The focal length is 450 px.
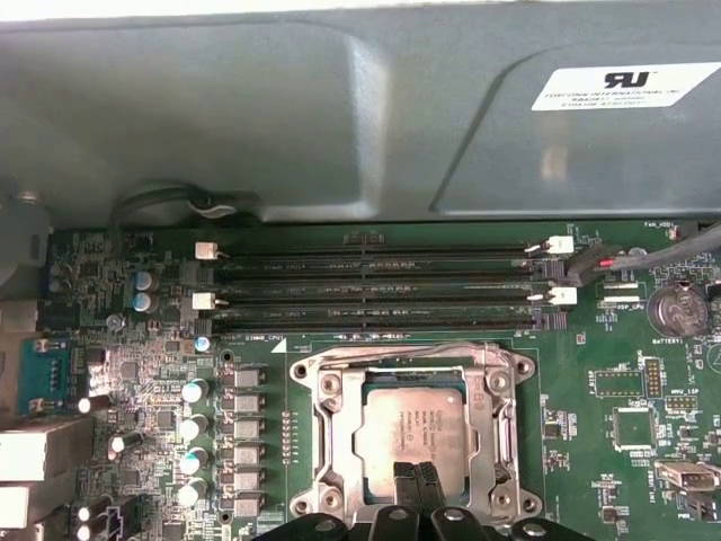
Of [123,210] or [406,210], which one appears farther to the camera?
[406,210]

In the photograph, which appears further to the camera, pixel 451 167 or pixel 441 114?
pixel 451 167

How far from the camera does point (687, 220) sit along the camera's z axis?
193 millimetres

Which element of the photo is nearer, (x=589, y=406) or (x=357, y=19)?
(x=357, y=19)

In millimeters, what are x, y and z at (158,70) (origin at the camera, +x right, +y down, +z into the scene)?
(-40, -40, 86)

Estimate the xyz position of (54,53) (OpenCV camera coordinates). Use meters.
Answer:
(-0.056, -0.040, 0.080)

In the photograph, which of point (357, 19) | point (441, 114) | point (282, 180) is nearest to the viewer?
point (357, 19)

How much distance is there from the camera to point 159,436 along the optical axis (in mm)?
189

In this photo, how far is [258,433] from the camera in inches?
7.16

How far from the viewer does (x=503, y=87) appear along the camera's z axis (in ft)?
0.292

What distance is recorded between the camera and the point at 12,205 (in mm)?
145

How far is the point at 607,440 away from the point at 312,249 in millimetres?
148

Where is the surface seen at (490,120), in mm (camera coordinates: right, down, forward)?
(30, -36, 103)

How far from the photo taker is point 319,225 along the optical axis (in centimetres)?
19.9

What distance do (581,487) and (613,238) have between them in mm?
107

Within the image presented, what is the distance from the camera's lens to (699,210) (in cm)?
18.7

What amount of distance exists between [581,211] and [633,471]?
0.363ft

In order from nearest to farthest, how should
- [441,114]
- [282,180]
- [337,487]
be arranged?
1. [441,114]
2. [282,180]
3. [337,487]

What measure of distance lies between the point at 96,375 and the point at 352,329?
0.114m

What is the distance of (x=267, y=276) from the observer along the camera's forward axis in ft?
0.632

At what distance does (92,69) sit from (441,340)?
0.151 m

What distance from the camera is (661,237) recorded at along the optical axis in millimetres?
194

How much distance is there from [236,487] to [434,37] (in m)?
0.176
